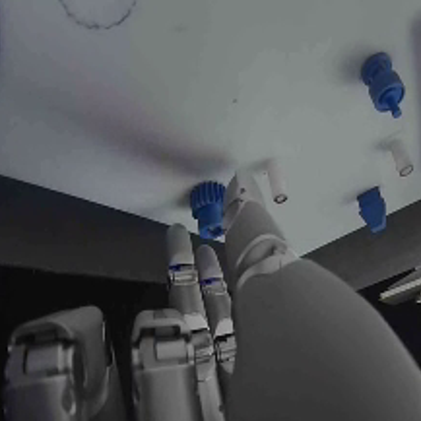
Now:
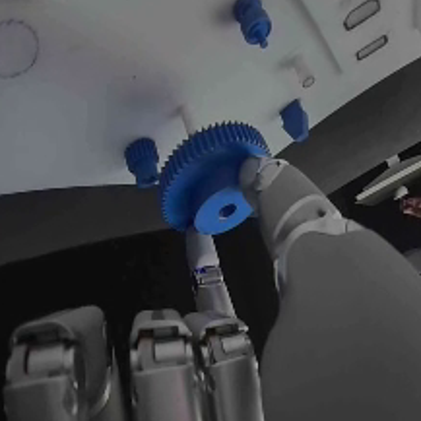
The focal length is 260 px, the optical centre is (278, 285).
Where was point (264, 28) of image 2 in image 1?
[398, 95]
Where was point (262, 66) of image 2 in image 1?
[360, 143]
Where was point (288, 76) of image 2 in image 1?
[382, 159]
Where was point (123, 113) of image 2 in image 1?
[205, 142]
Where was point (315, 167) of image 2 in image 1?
[367, 260]
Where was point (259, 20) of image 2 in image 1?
[394, 85]
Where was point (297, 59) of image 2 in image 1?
[396, 143]
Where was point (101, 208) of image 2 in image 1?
[143, 246]
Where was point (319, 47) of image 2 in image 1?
[418, 137]
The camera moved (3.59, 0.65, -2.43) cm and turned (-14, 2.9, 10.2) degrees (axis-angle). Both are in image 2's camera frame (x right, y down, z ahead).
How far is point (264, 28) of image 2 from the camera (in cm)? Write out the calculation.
Same point in image 1: (398, 95)
Lens distortion: too large to triangulate
Depth ≈ 9.5 cm
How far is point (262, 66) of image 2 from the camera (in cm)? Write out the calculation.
Same point in image 1: (360, 143)
Lens distortion: too large to triangulate
Depth ≈ 13.9 cm
